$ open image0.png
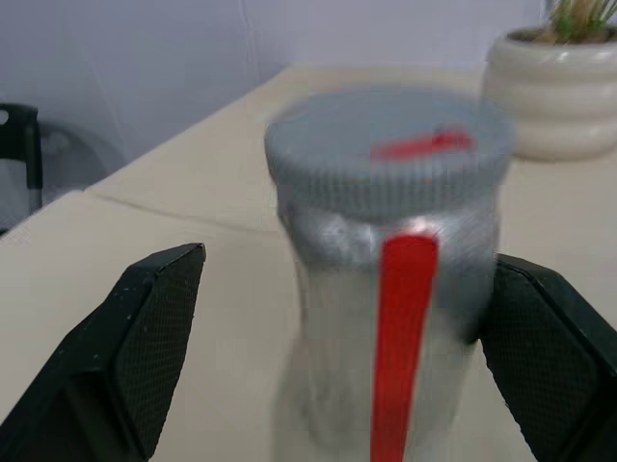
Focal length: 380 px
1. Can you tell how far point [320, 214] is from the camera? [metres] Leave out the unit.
0.068
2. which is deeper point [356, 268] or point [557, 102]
point [557, 102]
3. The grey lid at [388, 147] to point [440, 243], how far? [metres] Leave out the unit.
0.018
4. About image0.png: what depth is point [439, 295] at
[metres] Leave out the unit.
0.071
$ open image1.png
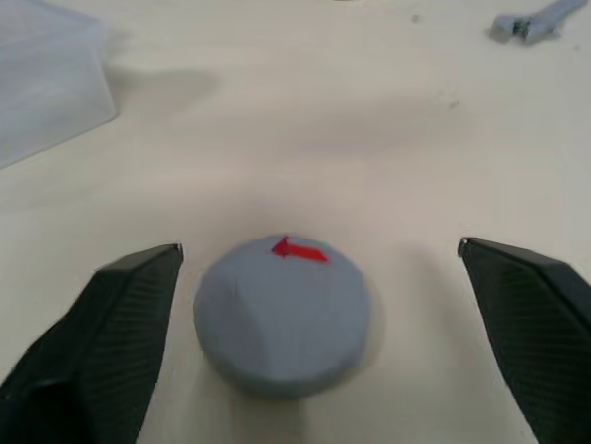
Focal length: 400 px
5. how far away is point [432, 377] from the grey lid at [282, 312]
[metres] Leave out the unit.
0.041
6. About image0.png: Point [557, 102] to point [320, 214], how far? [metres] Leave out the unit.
0.262
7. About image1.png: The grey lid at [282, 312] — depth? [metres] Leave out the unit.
0.103
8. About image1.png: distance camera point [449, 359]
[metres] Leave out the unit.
0.101
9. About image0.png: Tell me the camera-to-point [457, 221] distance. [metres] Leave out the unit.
0.062
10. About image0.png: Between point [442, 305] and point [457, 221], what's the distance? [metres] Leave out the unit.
0.019
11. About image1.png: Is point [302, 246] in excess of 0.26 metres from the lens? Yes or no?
no
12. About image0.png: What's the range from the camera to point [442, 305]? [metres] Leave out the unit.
0.073
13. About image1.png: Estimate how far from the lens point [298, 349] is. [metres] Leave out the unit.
0.097
